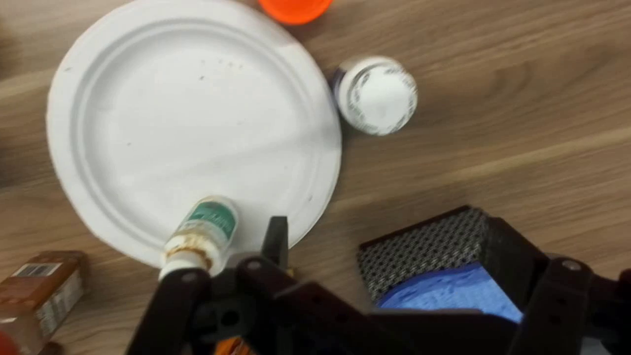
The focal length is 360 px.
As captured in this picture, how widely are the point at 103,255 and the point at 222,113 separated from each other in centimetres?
17.4

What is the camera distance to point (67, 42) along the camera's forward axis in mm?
265

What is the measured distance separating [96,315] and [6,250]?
0.319 ft

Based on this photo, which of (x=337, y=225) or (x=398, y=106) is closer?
(x=398, y=106)

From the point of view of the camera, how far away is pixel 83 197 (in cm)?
29.2

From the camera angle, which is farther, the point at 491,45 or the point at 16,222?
the point at 16,222

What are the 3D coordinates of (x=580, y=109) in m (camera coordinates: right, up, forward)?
(0.224, 0.060, 0.307)

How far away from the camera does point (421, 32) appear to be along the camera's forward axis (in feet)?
0.91

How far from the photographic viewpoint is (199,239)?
258 millimetres

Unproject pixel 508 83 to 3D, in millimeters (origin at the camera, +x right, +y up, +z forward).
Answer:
(156, 79, 295)

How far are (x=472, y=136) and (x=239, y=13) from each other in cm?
21.0

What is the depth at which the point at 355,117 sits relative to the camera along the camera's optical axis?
0.22 metres

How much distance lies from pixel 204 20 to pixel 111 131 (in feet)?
0.39

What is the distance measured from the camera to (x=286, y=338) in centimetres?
9.7

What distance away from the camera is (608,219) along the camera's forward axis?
1.142ft

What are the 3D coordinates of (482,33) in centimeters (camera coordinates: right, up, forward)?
(12.8, 11.3, 28.0)

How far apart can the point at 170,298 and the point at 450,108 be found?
0.879 ft

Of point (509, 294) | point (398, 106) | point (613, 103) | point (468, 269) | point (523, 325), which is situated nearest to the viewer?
point (523, 325)

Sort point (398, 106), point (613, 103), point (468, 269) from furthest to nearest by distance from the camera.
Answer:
point (613, 103)
point (468, 269)
point (398, 106)

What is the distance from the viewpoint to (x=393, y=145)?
309 millimetres

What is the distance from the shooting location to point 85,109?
27.3 centimetres

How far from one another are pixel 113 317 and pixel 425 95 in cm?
35.6

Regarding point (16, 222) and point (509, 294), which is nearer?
point (509, 294)
